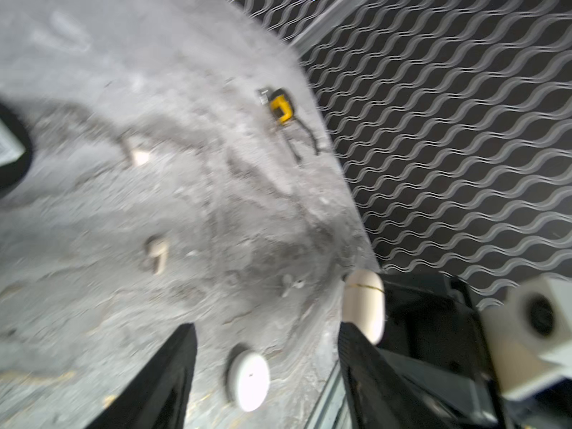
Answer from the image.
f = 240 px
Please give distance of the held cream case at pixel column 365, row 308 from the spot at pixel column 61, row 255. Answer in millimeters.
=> 220 millimeters
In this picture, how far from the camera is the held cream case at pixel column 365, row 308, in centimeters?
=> 15.4 centimeters
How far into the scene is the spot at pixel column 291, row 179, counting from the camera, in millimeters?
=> 494 millimeters
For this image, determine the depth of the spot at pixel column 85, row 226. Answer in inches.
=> 7.4 inches
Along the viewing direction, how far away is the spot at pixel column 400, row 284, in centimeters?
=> 20.0 centimeters
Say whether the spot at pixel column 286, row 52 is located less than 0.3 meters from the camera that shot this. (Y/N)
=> N
